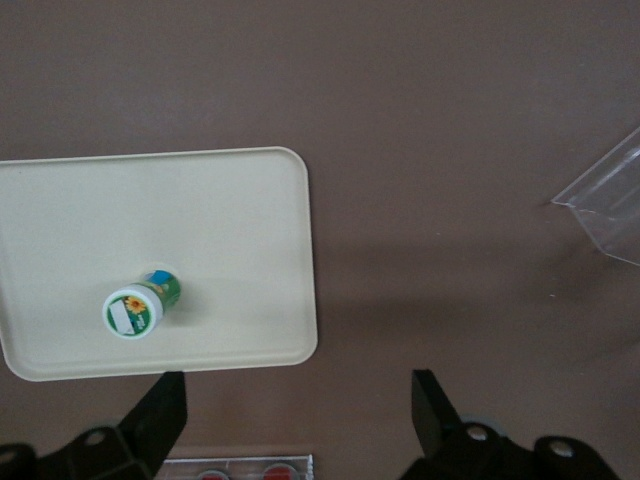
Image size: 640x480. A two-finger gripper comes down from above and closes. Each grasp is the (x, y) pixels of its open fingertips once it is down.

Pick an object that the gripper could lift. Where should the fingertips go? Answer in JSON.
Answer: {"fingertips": [[117, 278], [166, 329]]}

